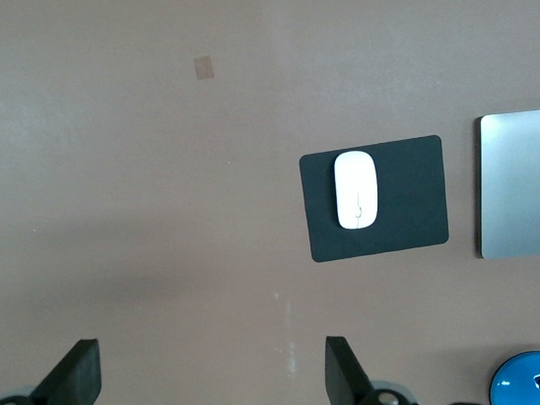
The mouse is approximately 2.3 in in width.
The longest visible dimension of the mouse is 4.4 in.
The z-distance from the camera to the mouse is 21.4 in.
